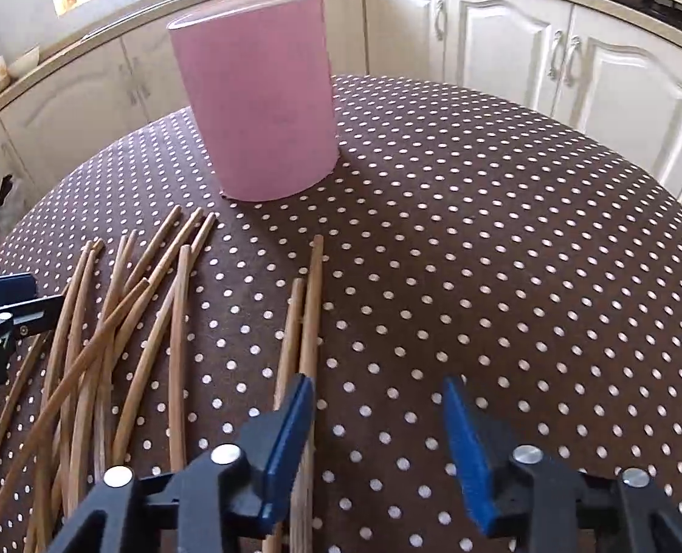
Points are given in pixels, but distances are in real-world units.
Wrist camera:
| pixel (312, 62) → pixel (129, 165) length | 0.196m. |
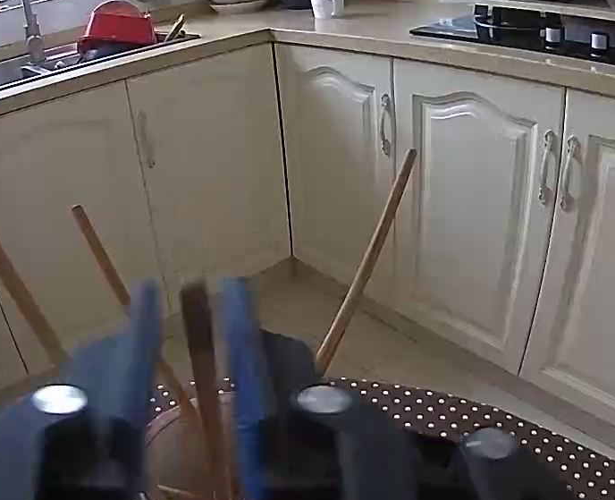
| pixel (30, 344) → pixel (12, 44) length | 0.886m. |
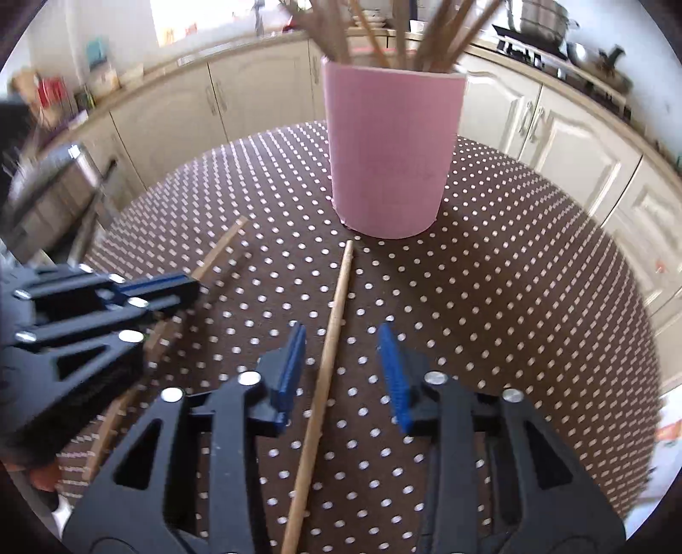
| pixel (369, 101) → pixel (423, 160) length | 0.040m. |
